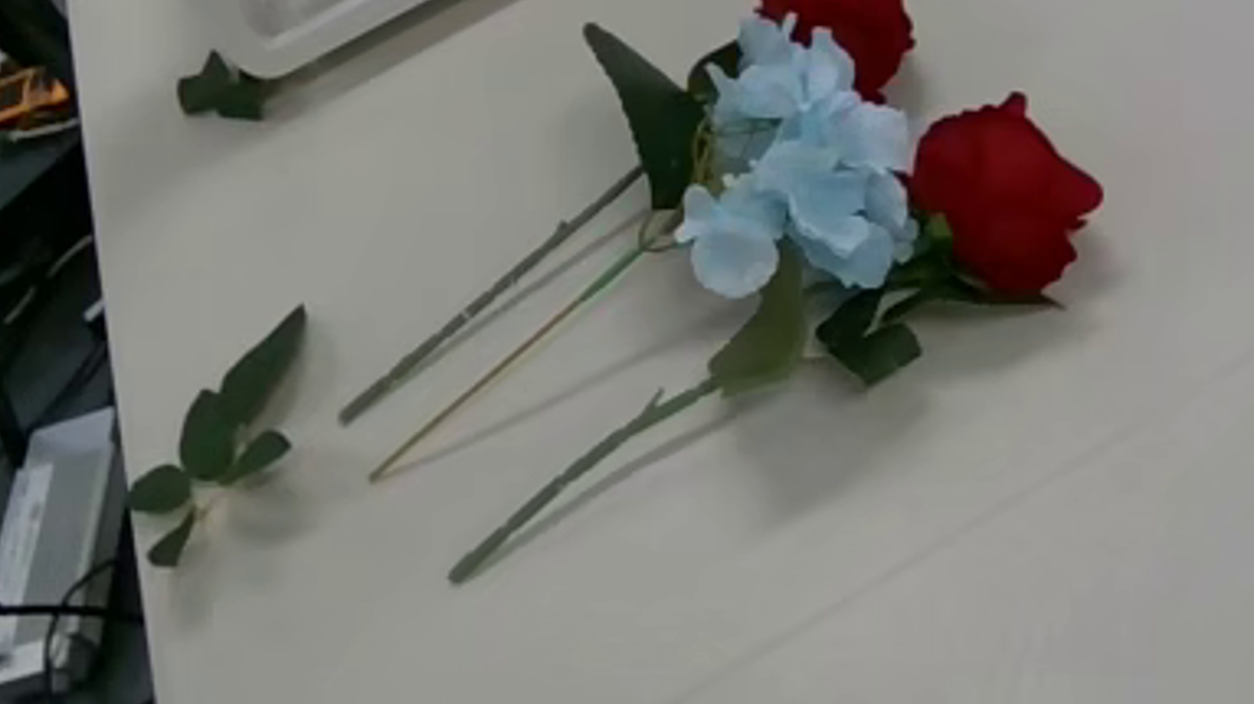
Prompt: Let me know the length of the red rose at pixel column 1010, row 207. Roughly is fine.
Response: 8 cm

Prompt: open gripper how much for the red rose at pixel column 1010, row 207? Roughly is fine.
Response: 5 cm

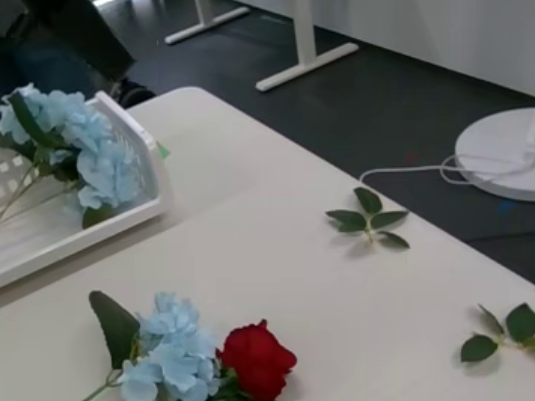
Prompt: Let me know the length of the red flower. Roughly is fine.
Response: 8 cm

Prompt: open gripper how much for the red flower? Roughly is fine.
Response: 5 cm

